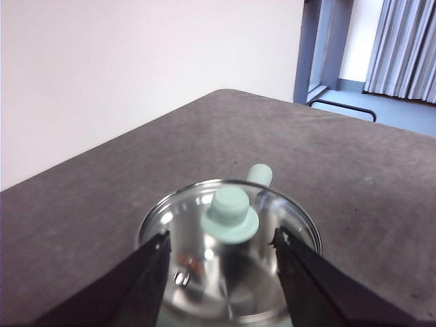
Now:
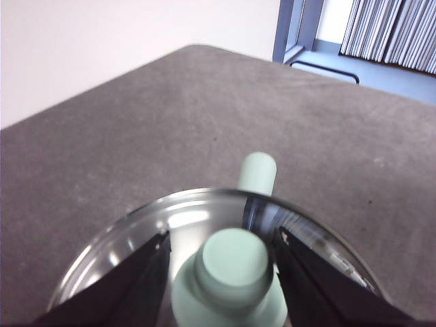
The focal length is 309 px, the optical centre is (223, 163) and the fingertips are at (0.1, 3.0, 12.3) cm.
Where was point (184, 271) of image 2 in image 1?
[207, 209]
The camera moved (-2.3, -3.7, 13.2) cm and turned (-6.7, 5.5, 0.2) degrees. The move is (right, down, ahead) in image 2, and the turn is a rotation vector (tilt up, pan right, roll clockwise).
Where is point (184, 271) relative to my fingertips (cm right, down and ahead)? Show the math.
Same point in image 1: (207, 209)
Lens distortion: small
With the camera's turn undone = (207, 209) rotated by (6.7, -5.5, -0.2) degrees = (177, 173)
Disparity in y = 173 - 271 = -98 px
Pixels from centre = 173 - 163 = 10 px
Depth = (focal length · move down - pixels from centre · move ahead) / disparity = (309 · (-3.7) - 10 · 13.2) / (-98) = (-1143.3 - 132) / (-98) = -1275.3 / (-98) = 13.0 cm
Right of the camera = (x - centre x) · depth / focal length = (184 - 223) · 13.0 / 309 = -1.6 cm
Down from the camera = (y - centre y) · depth / focal length = (271 - 163) · 13.0 / 309 = 4.5 cm
Offset = (right, down, depth) - fingertips = (-1.6, 4.5, 13.0) - (0.1, 3.0, 12.3) = (-1.7, 1.5, 0.7) cm
Would closing now pinch that exact spot? maybe
